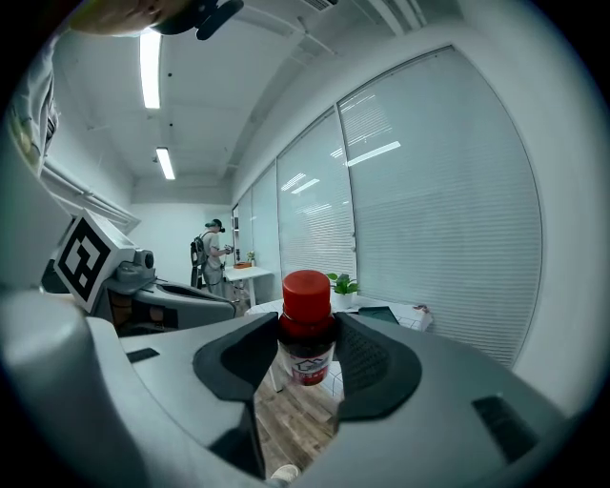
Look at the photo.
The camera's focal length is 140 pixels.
the spot at pixel (306, 172) farther than the spot at pixel (244, 370) by:
1.3 m
the spot at pixel (302, 236) distance to camera:
1.5 m
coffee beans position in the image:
No coffee beans visible
nearer of the small dark bottle at (306, 333) and the spot at pixel (309, 141):
The small dark bottle at (306, 333)
